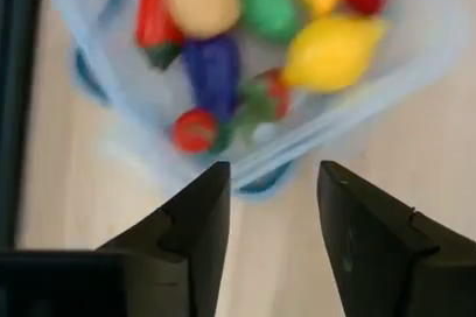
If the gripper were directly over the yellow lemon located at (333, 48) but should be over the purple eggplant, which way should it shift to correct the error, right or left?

left

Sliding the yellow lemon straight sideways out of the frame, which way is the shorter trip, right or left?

right

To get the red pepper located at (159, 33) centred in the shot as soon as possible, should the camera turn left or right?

left

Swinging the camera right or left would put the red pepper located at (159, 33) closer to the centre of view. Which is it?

left

